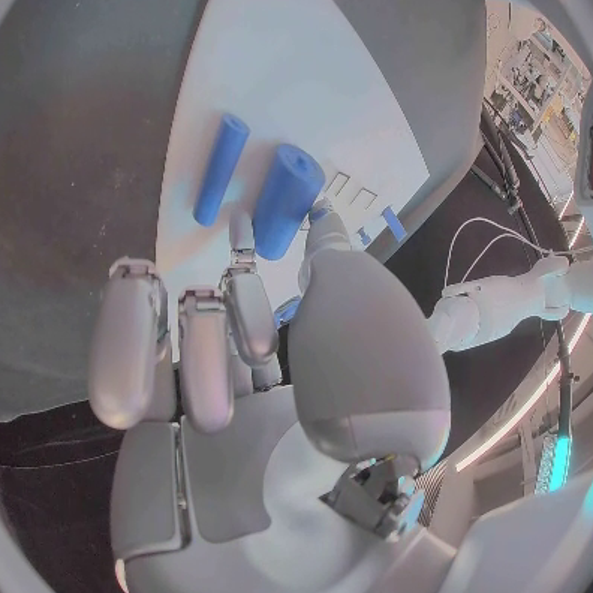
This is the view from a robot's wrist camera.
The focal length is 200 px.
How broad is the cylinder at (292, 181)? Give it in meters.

Somewhere near 0.029 meters.

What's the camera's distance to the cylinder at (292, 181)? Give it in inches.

Roughly 4.1 inches from the viewpoint.

